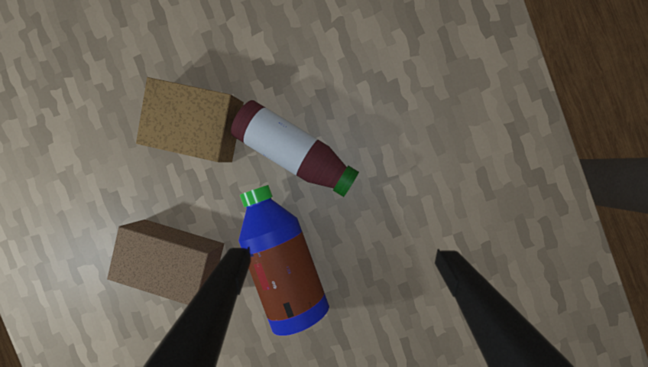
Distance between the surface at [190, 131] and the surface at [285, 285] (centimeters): 17.4
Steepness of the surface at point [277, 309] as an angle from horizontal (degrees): 17
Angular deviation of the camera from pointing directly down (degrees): 6
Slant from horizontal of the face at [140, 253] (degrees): 0
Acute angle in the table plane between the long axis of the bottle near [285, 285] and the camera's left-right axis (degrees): 70
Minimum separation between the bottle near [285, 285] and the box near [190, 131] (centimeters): 3.8
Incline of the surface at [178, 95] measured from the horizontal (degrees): 0
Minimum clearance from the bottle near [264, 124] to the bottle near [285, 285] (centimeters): 2.2
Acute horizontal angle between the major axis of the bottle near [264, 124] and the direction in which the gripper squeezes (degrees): 30
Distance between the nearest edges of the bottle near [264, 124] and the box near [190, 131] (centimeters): 0.5
